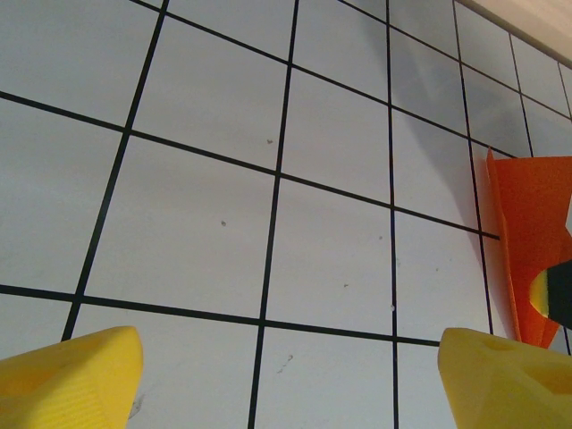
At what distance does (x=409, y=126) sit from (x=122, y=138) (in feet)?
0.790

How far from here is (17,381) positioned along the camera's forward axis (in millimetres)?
70

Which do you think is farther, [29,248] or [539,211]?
[539,211]

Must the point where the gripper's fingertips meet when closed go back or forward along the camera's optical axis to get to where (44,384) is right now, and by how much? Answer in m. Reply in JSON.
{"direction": "back", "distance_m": 0.029}

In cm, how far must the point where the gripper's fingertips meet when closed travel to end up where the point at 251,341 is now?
12.0

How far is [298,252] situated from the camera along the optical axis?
9.28 inches

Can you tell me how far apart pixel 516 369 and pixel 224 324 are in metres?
0.159

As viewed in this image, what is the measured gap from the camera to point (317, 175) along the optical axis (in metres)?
0.261

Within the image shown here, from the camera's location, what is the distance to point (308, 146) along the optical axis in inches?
10.47

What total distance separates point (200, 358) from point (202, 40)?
21.5 centimetres

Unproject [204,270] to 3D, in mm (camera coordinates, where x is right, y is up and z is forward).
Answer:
(-47, -31, 207)

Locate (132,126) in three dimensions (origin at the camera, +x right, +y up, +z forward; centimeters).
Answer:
(-9.3, 5.5, 21.5)

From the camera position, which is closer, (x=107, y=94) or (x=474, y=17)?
(x=107, y=94)

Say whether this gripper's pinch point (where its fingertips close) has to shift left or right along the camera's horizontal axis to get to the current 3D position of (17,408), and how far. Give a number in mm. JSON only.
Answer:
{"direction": "left", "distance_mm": 45}

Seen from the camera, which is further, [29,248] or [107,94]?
[107,94]

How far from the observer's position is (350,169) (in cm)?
27.6

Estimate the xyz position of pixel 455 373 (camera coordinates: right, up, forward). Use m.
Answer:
(0.042, -0.039, 0.087)

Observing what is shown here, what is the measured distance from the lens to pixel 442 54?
0.383m

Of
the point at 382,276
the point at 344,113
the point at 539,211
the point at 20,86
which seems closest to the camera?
the point at 20,86

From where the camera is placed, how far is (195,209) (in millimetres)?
215

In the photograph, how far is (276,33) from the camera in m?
0.287

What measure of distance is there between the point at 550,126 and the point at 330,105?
0.323 metres

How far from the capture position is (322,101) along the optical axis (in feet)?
0.936

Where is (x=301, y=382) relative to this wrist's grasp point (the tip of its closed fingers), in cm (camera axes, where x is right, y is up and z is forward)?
(0.9, -6.5, 11.7)

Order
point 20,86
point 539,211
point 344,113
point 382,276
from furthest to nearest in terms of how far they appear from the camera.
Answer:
point 539,211 > point 344,113 > point 382,276 > point 20,86

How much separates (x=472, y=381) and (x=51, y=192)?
0.204 m

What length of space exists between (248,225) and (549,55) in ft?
1.763
